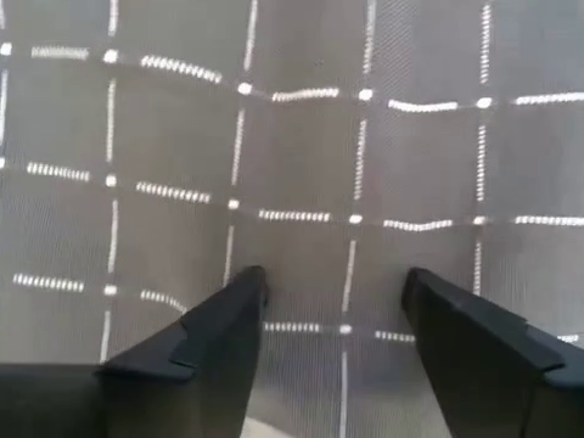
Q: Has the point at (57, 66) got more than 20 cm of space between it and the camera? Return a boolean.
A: False
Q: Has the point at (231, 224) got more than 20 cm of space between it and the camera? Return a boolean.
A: False
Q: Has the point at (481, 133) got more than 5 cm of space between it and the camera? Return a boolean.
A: True
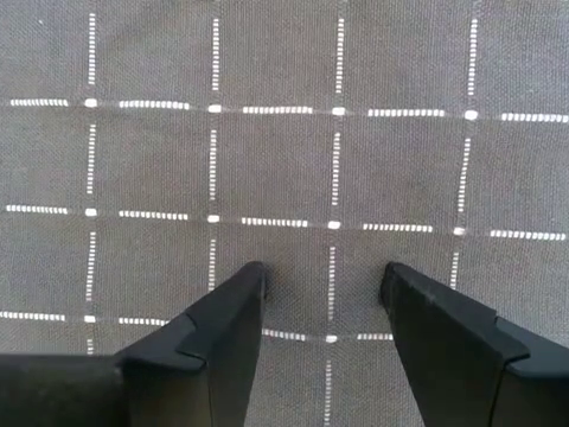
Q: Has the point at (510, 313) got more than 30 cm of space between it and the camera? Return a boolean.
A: False
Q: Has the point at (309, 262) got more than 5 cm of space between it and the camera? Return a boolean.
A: True
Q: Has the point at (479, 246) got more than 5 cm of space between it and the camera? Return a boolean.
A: True
